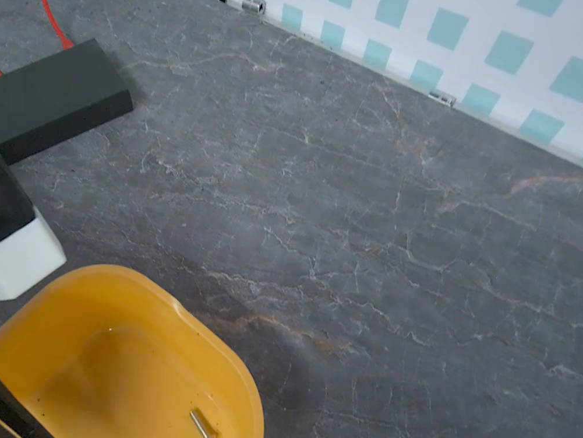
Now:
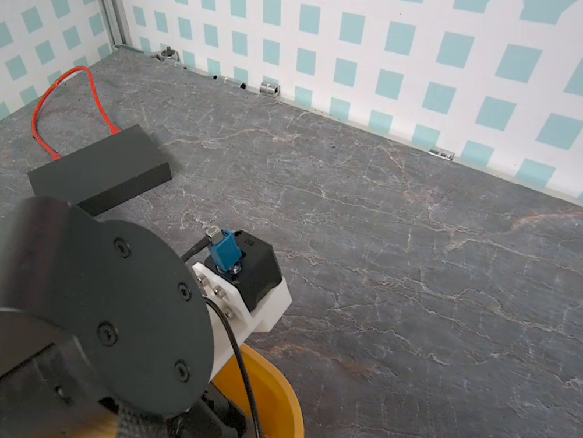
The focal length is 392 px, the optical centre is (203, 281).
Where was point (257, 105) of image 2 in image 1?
[237, 24]
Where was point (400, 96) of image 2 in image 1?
[403, 24]
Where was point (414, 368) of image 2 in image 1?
[391, 348]
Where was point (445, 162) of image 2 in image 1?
[445, 108]
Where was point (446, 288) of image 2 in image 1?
[433, 257]
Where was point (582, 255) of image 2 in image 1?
[582, 226]
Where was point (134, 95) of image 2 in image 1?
[94, 1]
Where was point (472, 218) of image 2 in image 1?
[469, 177]
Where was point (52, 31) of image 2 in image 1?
out of view
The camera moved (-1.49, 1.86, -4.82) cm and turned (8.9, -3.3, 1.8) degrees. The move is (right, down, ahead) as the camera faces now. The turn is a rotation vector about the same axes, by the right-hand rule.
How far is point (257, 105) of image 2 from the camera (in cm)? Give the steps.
Same point in image 1: (237, 24)
Lens distortion: small, but non-square pixels can throw off triangulation
Depth by eye ≈ 57.6 cm
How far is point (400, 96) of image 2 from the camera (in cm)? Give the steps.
Same point in image 1: (403, 24)
Lens distortion: small, but non-square pixels can throw off triangulation
Depth by eye ≈ 49.6 cm
